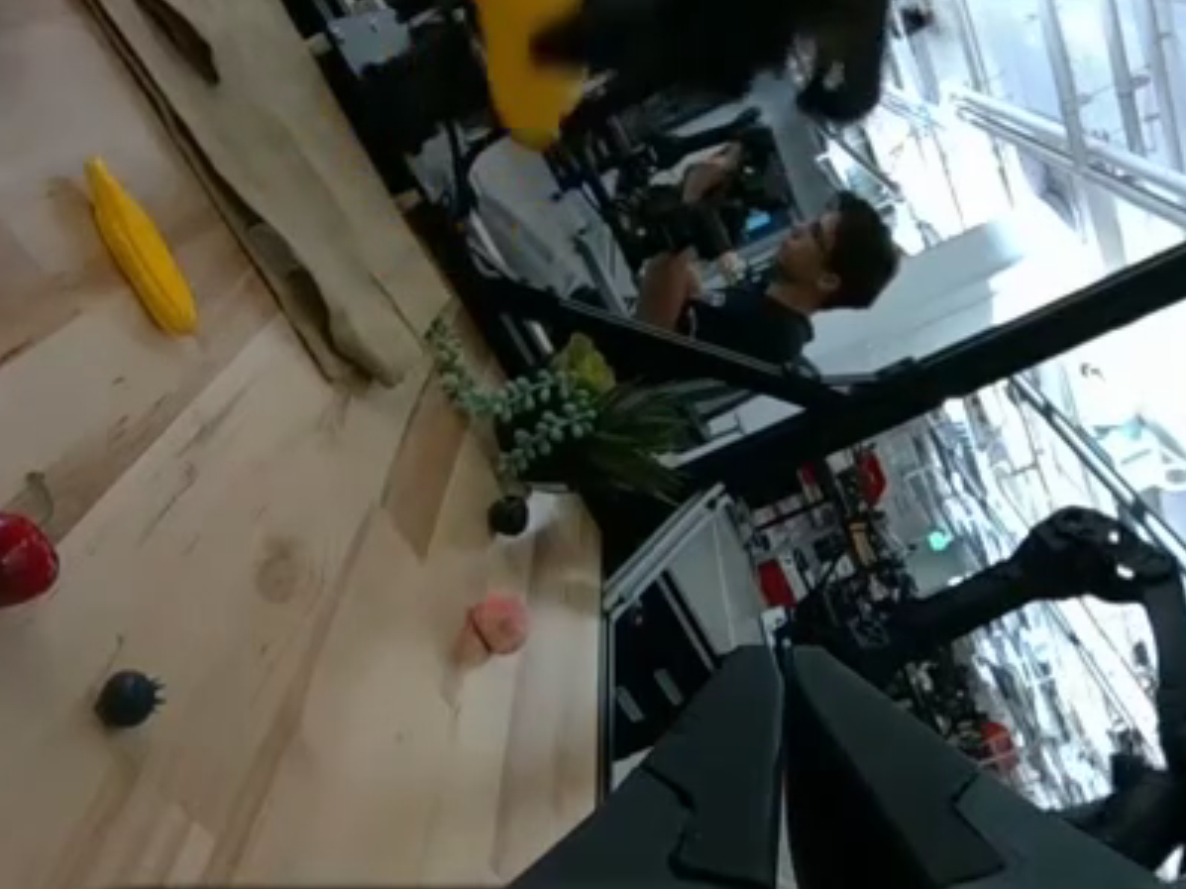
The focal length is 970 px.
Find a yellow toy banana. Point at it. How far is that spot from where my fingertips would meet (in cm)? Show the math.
Where the fingertips would meet: pixel (796, 697), depth ~ 11.0 cm
Yellow toy banana: pixel (123, 221), depth ~ 34.3 cm
Forward = object depth - fingertip depth = 34.3 - 11.0 = 23.3 cm
Right of the fingertips ~ -22.0 cm
Down from the fingertips ~ -13.0 cm
Total distance = sqrt(forward**2 + right**2 + down**2) = sqrt(23.3**2 + (-22.0)**2 + (-13.0)**2) = 34.6 cm
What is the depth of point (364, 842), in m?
0.348
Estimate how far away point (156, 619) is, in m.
0.295
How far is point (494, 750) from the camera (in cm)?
47.2
